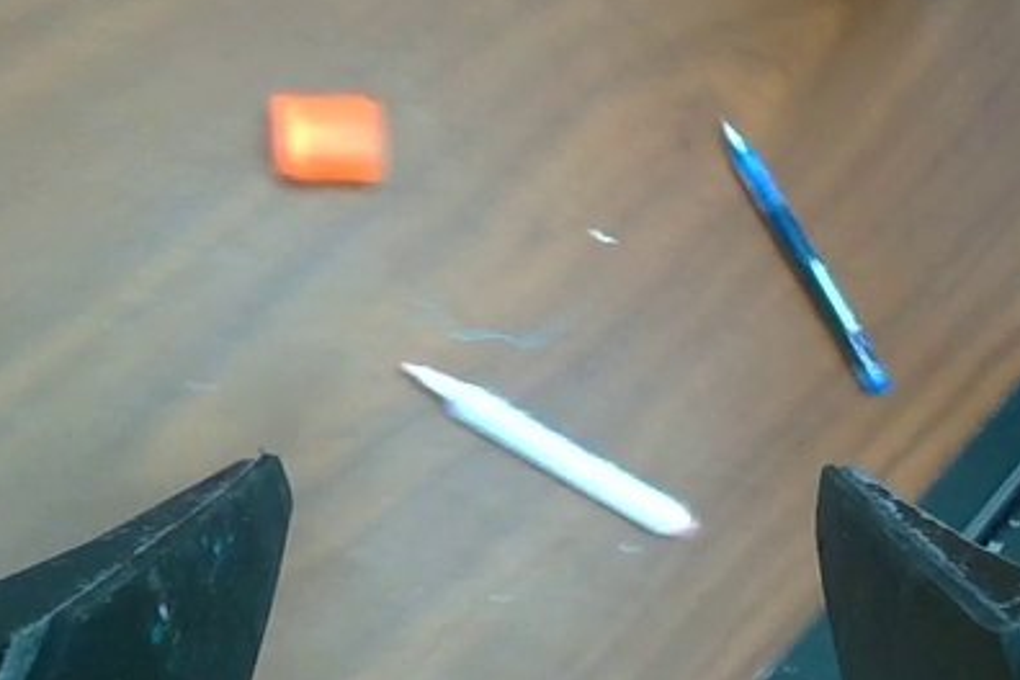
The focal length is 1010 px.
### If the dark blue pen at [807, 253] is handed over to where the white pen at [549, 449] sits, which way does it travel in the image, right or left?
Left

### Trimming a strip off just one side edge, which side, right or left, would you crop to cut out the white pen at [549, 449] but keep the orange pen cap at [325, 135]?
Right

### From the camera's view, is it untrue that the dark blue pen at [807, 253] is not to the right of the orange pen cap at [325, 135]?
Yes

